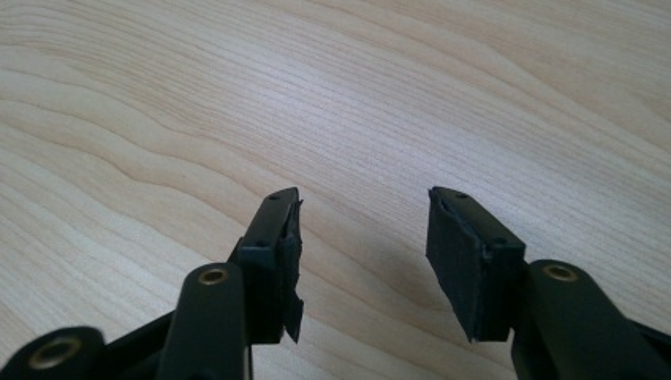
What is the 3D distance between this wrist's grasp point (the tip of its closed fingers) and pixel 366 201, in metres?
0.03

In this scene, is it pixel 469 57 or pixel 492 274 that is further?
pixel 469 57

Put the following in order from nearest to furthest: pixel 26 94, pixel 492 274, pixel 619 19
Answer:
pixel 492 274 < pixel 619 19 < pixel 26 94

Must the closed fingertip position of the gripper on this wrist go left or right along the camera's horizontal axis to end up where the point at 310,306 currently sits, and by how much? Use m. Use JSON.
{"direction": "left", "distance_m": 0.018}

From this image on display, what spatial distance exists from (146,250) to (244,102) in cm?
7.7

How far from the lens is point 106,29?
0.18 meters

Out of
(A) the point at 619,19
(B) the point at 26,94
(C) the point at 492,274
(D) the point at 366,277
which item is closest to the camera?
(C) the point at 492,274

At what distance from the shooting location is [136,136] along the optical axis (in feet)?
0.52

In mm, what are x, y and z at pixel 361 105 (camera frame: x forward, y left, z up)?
(151, -12, 37)

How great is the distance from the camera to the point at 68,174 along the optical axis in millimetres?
157

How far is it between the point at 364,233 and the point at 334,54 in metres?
0.09

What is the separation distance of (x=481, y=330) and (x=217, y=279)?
0.185 ft

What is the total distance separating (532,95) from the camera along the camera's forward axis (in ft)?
0.47

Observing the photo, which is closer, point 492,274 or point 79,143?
point 492,274

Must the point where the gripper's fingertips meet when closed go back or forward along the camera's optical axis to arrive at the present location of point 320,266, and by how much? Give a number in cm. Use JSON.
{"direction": "forward", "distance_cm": 1.9}

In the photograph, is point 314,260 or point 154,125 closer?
point 314,260

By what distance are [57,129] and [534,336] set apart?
208 mm

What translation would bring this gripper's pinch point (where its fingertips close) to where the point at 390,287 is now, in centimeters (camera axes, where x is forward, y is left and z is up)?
(1.4, -1.1, -2.9)

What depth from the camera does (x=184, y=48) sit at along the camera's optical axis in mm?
173

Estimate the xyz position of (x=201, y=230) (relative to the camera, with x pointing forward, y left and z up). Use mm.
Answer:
(141, 55, -17)

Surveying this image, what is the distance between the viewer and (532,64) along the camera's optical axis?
148mm

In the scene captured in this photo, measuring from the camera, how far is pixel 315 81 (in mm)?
157

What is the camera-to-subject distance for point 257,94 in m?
0.16

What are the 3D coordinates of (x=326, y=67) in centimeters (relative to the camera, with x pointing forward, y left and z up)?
(15.9, 0.4, 5.7)

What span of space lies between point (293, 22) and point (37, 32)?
145 millimetres

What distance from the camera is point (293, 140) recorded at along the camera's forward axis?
149 millimetres

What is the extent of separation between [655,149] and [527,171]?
0.158 feet
